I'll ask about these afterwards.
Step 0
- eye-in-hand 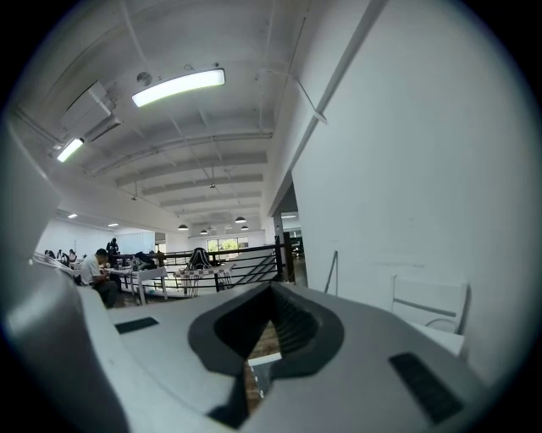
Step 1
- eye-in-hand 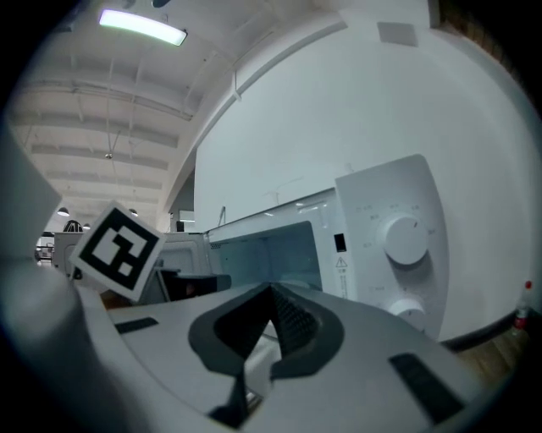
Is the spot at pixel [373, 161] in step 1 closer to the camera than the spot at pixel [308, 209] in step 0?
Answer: Yes.
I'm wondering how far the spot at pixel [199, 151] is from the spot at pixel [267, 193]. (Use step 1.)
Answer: ~1.47 meters.
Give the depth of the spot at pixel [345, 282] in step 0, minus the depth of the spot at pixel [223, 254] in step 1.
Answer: 0.49 meters.
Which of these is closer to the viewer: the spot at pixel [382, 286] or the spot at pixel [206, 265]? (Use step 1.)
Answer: The spot at pixel [382, 286].
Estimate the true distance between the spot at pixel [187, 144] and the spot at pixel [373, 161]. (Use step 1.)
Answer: ~2.64 meters.
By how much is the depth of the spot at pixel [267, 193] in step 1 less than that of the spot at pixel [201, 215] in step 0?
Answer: 4.02 meters.
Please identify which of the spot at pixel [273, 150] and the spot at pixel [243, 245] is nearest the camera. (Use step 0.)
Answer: The spot at pixel [273, 150].
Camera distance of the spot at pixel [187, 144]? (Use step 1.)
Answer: ~1.85 meters.
